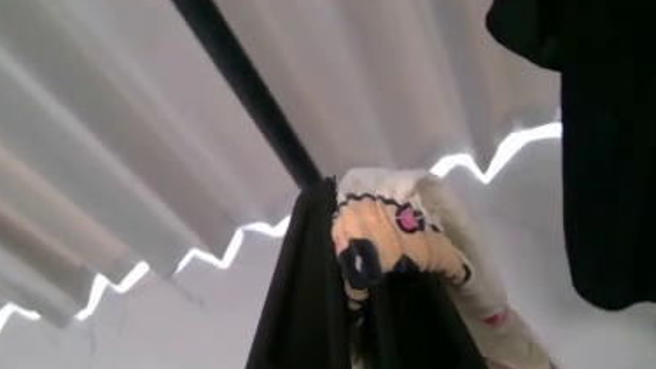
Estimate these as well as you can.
1. Tell me the distance from the camera to the surface at (247, 165). Reply in plain English.
The surface at (247, 165) sits 1.41 meters from the camera.
2. From where this photo was taken, how far away is the surface at (604, 49)? Reply in plain English.
Measured from the camera, the surface at (604, 49) is 0.53 meters away.
3. Estimate the true distance between the surface at (604, 49) and the surface at (62, 284). Reply in plain English.
The distance of the surface at (604, 49) from the surface at (62, 284) is about 1.47 meters.
4. Depth of the surface at (34, 174) from the viewer? Reply in plain English.
Seen from the camera, the surface at (34, 174) lies at a depth of 1.30 meters.
5. How far back from the lens is the surface at (156, 319)? Reply in plain English.
The distance from the camera to the surface at (156, 319) comes out to 1.56 meters.
6. Measure the surface at (132, 62) to the surface at (34, 174), straight line. Reply in plain English.
The real-world distance between the surface at (132, 62) and the surface at (34, 174) is approximately 0.41 meters.
